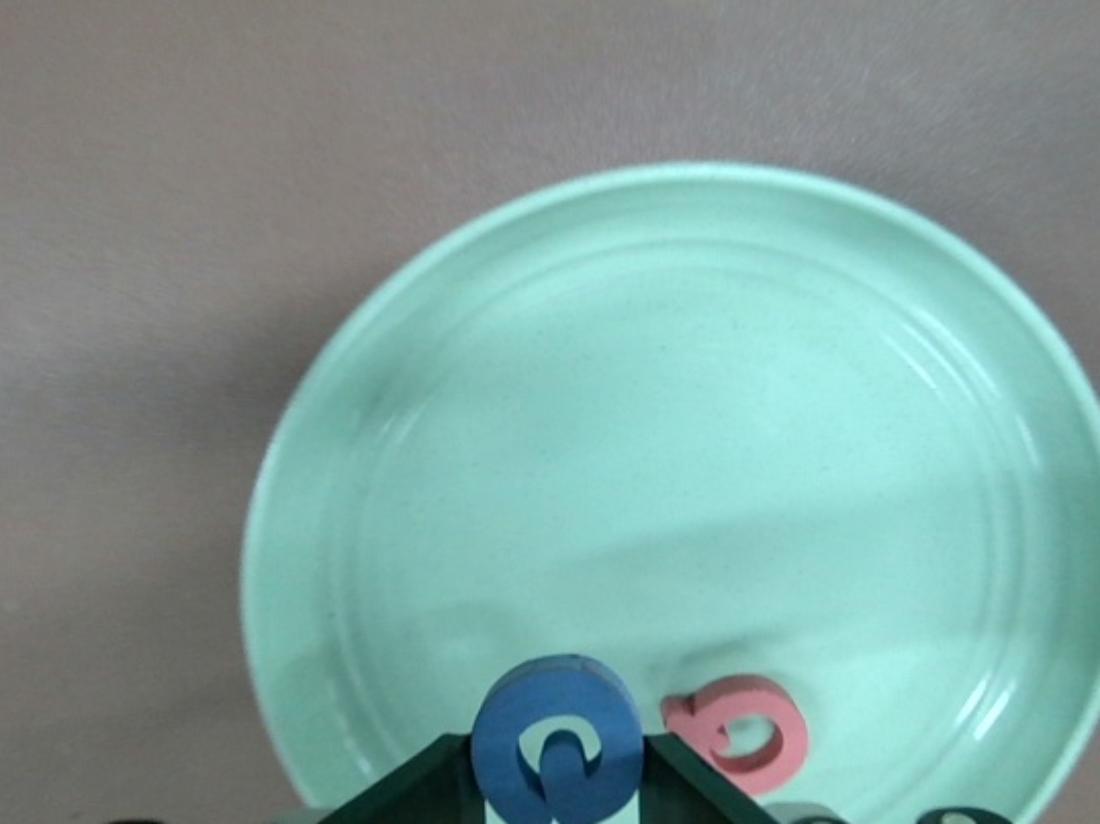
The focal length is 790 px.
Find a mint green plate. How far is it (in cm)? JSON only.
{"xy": [692, 463], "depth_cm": 19.2}
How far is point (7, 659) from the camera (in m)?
0.206
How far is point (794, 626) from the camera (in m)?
0.202
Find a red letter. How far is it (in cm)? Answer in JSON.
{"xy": [739, 730], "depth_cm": 20.9}
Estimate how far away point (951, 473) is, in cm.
19.2
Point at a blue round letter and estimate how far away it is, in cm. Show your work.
Position in the image: (559, 745)
Edge pixels: (470, 751), (643, 735)
Apparent span = √((643 - 470)² + (751 - 735)²) = 174 px
True span ≈ 3.2 cm
Distance from the camera = focal length × true span / apparent span = 790 × 3.2 / 174 = 14.5 cm
